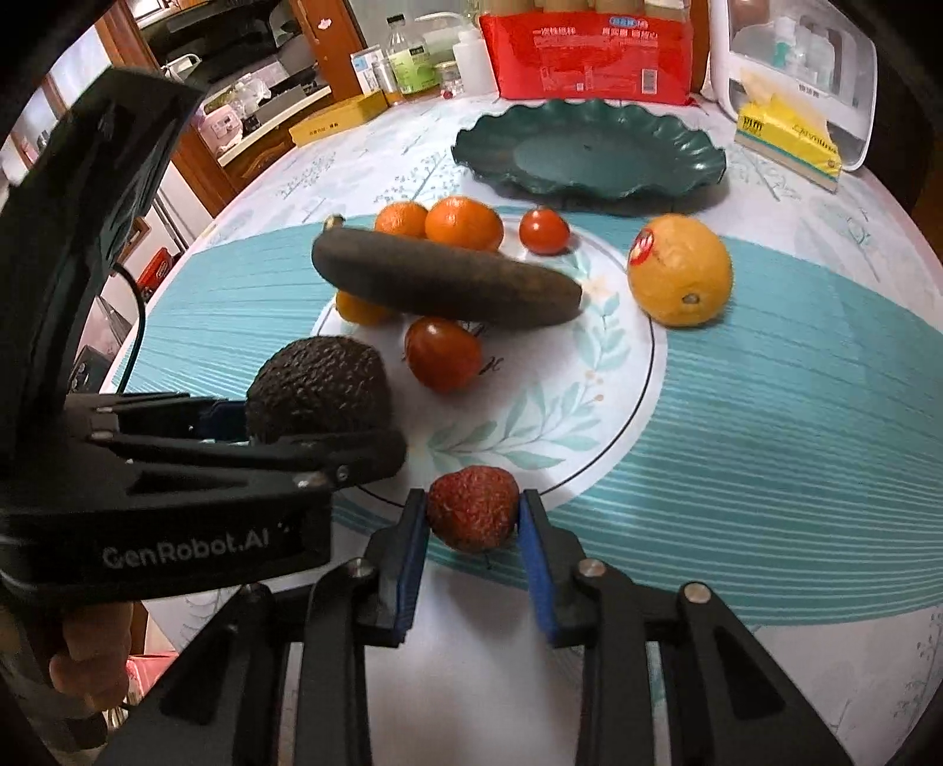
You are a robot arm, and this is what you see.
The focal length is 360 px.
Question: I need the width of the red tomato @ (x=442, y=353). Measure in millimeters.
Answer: 38 mm

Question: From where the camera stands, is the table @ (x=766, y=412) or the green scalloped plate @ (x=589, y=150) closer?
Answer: the table

